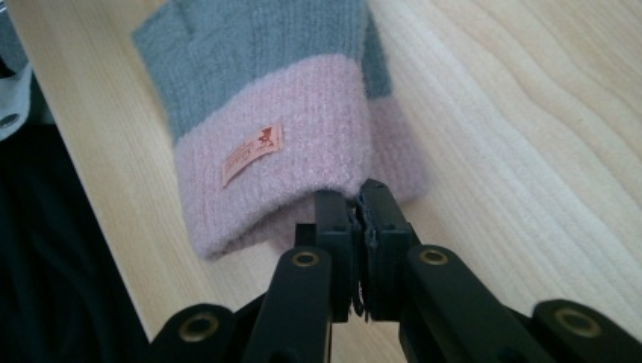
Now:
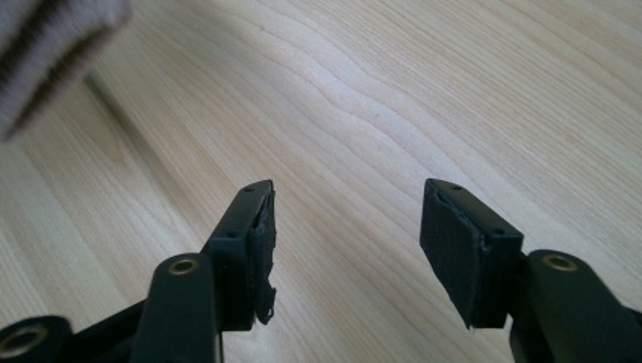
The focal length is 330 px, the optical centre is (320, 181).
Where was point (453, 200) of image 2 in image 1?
on the gripper
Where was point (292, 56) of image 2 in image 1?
[491, 32]
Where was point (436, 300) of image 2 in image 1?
hidden
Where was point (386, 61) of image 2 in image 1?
[607, 57]
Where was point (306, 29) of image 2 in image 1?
[512, 0]
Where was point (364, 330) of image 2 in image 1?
hidden
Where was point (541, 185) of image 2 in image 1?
out of view
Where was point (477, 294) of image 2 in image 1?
on the gripper
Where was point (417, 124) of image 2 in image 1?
[629, 141]
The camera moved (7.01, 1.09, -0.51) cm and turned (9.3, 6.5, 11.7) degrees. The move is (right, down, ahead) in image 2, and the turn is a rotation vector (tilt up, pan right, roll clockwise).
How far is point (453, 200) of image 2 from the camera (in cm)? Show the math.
Match in image 1: it moves with the camera, so can't triangulate
Estimated depth ≈ 8.6 cm
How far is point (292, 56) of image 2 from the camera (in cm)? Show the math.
Match in image 1: (491, 32)
Lens distortion: small
Corrected for the turn = (491, 32) rotated by (-9.3, -6.5, -11.7) degrees = (413, 73)
Shift in x = 413 - 292 = 121 px
Pixels from centre = 413 - 320 = 93 px
Depth = (focal length * move right - pixels from centre * move ahead) / shift = (330 * 7.01 - 93 * (-0.51)) / 121 = (2313.3 - (-47.43)) / 121 = 2360.73 / 121 = 19.5 cm
